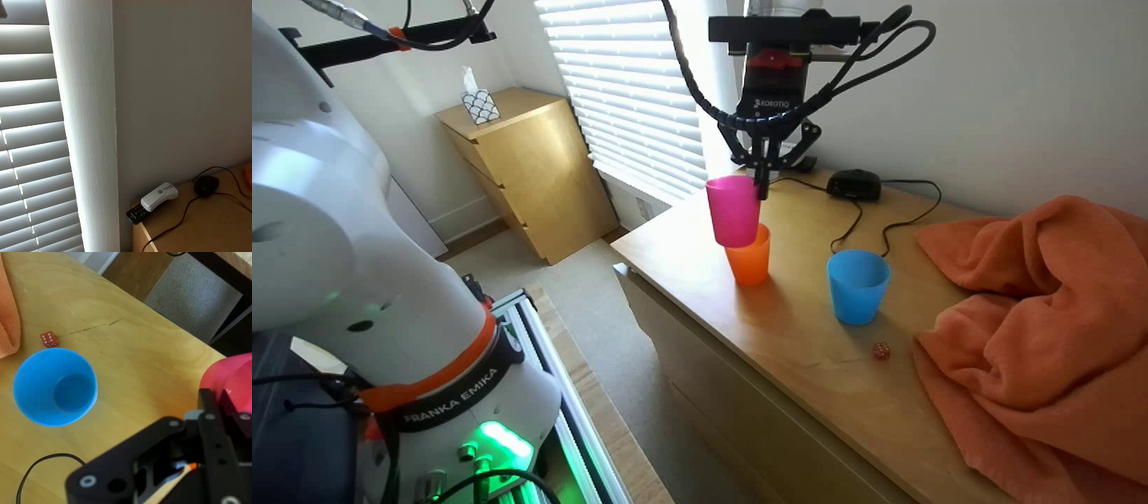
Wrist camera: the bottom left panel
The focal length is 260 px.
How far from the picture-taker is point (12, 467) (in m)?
0.329

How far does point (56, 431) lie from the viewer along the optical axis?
33.4 cm

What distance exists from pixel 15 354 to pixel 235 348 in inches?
22.81

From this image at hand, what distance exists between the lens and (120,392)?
13.38 inches

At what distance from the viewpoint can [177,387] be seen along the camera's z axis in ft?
1.113

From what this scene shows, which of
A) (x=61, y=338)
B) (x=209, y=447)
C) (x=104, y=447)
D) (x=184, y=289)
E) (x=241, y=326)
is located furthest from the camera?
(x=184, y=289)

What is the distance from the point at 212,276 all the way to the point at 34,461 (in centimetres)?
112.3

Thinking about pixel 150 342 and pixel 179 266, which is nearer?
pixel 150 342

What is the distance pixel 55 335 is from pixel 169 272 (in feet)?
3.130

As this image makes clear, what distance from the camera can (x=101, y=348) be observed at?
0.349 metres

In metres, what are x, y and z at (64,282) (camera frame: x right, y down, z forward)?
(-0.082, -0.128, 0.363)

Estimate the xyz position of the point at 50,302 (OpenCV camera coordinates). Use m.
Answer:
(-0.098, -0.100, 0.359)

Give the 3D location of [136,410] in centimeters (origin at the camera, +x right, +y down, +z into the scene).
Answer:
(1.4, 4.3, 33.6)

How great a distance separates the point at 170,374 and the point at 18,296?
0.222m

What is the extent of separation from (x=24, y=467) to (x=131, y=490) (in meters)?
0.279

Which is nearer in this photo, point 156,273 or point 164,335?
point 164,335

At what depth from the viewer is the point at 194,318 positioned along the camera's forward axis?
1126 millimetres

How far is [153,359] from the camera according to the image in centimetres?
34.5

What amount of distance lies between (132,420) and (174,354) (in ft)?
0.346

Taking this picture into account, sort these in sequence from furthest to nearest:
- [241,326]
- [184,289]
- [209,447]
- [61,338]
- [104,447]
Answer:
[184,289] → [241,326] → [61,338] → [104,447] → [209,447]

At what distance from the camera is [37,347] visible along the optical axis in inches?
13.79

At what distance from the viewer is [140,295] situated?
1.144m

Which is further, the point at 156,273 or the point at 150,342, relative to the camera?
the point at 156,273
